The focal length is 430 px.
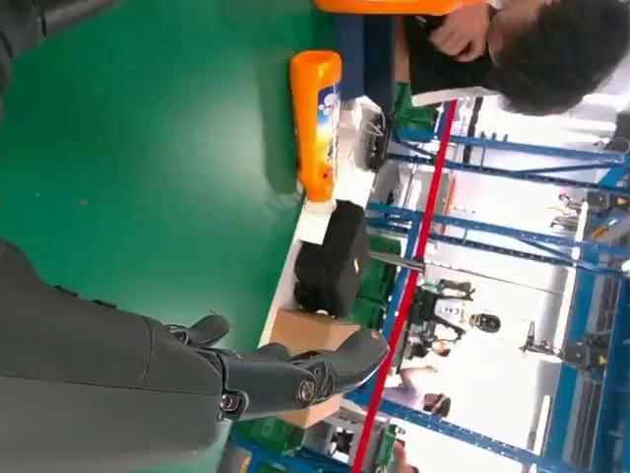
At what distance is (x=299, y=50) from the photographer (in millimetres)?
716

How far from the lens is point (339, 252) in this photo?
3.078 feet

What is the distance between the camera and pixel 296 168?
823 mm

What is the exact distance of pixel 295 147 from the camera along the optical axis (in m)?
0.791

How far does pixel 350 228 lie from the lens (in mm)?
956

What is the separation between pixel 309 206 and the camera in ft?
2.945
